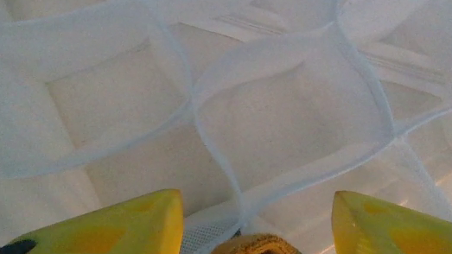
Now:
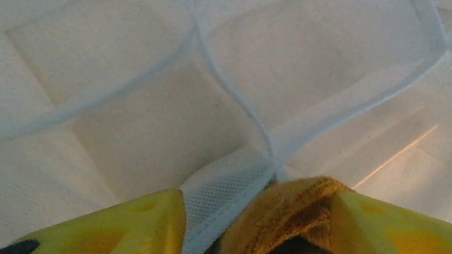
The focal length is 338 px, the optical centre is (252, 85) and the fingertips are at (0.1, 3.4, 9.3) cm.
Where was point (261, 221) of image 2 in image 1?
out of view
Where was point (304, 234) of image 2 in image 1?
out of view
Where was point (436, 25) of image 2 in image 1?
[388, 116]
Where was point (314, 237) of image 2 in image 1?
out of view
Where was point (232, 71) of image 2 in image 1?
[226, 132]
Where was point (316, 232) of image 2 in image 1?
out of view
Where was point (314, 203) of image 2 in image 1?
out of view
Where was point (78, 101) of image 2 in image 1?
[94, 146]
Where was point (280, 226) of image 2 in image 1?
out of view
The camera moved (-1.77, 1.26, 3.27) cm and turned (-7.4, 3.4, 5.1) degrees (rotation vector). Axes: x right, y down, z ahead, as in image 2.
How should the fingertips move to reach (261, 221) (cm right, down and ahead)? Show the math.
Match in image 1: out of view, so can't triangulate
Depth ≈ 9.1 cm
Right of the camera = (x - centre x) · depth / focal length = (261 - 252) · 9.1 / 338 = 0.2 cm
Down from the camera = (y - centre y) · depth / focal length = (221 - 85) · 9.1 / 338 = 3.7 cm
Offset = (right, down, depth) - fingertips = (0.2, 3.7, 9.1) - (0.1, 3.4, 9.3) = (0.1, 0.3, -0.2) cm
Is that point where the fingertips would close? yes
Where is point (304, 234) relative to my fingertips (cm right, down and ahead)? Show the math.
Match in image 1: out of view, so can't triangulate
Depth ≈ 10.2 cm
Right of the camera = (x - centre x) · depth / focal length = (304 - 252) · 10.2 / 338 = 1.6 cm
Down from the camera = (y - centre y) · depth / focal length = (234 - 85) · 10.2 / 338 = 4.5 cm
Offset = (right, down, depth) - fingertips = (1.6, 4.5, 10.2) - (0.1, 3.4, 9.3) = (1.5, 1.1, 0.9) cm
Is that point where the fingertips would close? maybe
